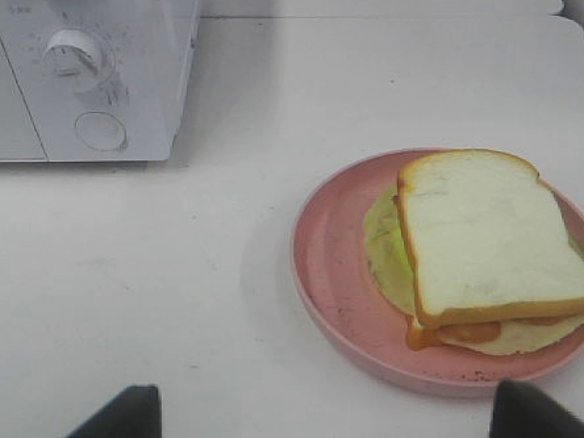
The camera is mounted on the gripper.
Would a person carrying the sandwich at 492,246 over to the round pink plate at 340,278 have to move it toward the right or the left side of the photo? Answer: Left
Will the fingertips stop short of the round pink plate at 340,278 if the gripper is pushed forward 200mm? True or false? Answer: True
Will moving the gripper forward by 120mm overshoot the sandwich at 492,246 at the fingertips? True or false? Answer: False
